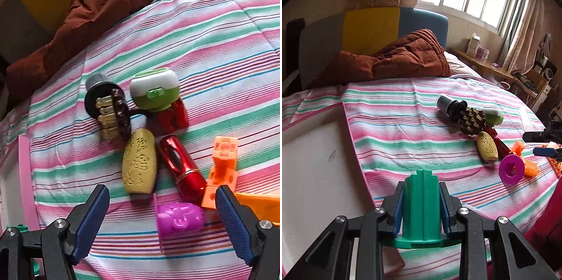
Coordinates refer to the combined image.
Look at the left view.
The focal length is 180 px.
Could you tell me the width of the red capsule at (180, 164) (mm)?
25 millimeters wide.
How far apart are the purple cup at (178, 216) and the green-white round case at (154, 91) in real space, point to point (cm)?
About 11.6 centimeters.
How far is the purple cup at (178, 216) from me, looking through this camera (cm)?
It's 14.8 centimeters away.
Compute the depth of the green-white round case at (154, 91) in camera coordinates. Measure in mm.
About 170 millimeters.
